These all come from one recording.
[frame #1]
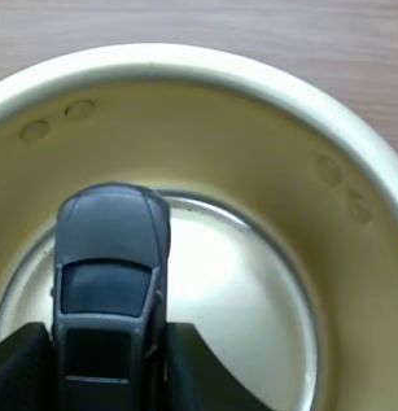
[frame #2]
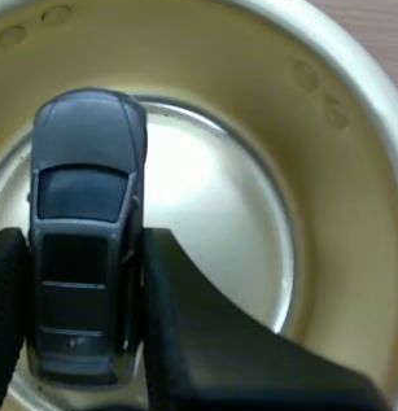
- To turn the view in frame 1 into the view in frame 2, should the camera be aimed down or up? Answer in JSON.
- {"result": "down"}
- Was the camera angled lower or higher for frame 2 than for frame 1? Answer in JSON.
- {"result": "lower"}
